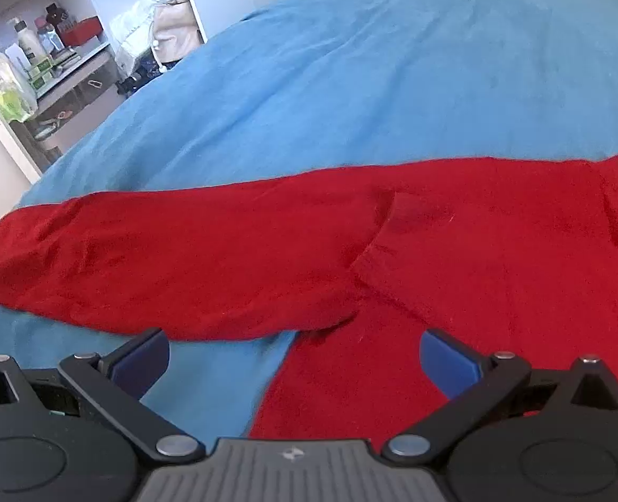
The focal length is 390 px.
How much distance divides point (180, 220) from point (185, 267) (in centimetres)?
5.2

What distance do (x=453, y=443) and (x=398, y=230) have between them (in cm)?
22.1

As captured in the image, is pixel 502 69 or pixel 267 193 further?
pixel 502 69

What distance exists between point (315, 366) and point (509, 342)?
0.371ft

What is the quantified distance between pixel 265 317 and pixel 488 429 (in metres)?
0.193

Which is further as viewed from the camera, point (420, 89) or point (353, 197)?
point (420, 89)

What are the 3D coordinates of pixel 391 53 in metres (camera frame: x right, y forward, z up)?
(0.112, 0.475, 0.263)

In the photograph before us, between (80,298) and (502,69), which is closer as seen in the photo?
(80,298)

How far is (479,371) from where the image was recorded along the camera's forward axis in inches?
3.56

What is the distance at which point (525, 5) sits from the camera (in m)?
0.561

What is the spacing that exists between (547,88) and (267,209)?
37.3cm

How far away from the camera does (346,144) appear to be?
0.356 meters

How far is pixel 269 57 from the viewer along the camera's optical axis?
1.632 ft

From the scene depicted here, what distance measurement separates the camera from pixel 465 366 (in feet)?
0.322

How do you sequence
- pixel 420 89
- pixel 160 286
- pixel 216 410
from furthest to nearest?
pixel 420 89 > pixel 160 286 > pixel 216 410

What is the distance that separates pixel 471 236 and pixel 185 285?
0.669 feet

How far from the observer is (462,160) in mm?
316

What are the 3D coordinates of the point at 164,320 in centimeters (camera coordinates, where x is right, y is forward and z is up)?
(-9.7, 25.2, -4.7)

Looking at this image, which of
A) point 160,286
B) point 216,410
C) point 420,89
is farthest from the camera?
point 420,89

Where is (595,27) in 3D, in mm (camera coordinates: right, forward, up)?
(531, 495, 411)

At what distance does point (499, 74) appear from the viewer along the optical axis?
41.7 centimetres

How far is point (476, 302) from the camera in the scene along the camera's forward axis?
0.222m

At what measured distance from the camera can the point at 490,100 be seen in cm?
38.1
